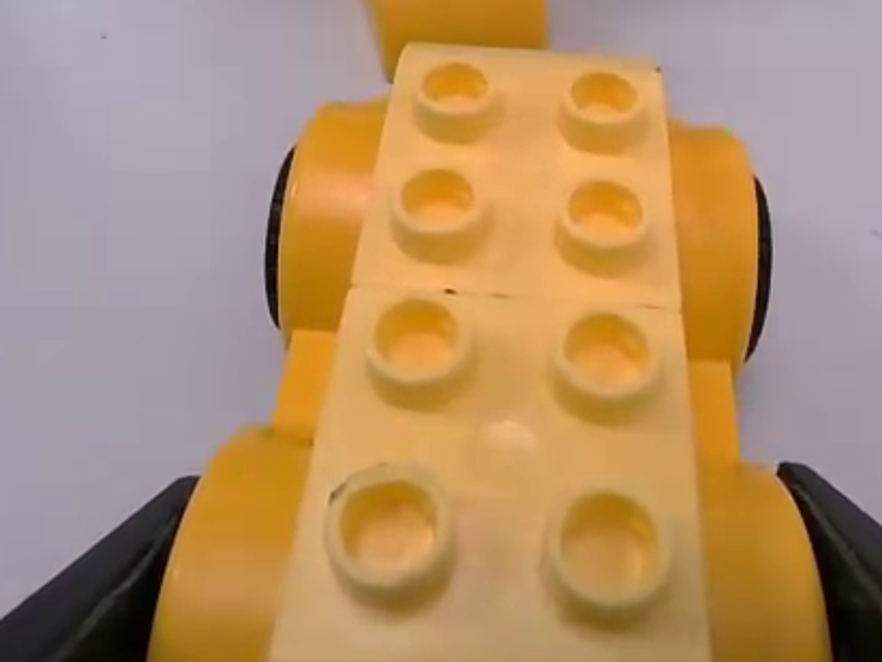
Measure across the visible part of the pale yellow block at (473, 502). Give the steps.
Actual size ≈ 3.1 cm
Edge pixels: (305, 502), (696, 502)
Size in the image = 696 − 305 = 391 px
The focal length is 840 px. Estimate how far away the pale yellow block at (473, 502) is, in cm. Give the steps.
Depth = focal length × actual size / size in the image = 840 × 3.1 / 391 = 6.7 cm
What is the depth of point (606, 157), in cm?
8.9
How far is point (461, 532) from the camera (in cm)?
6.4
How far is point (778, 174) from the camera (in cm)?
13.8
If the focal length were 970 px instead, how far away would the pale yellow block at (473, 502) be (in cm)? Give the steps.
Depth = focal length × actual size / size in the image = 970 × 3.1 / 391 = 7.7 cm
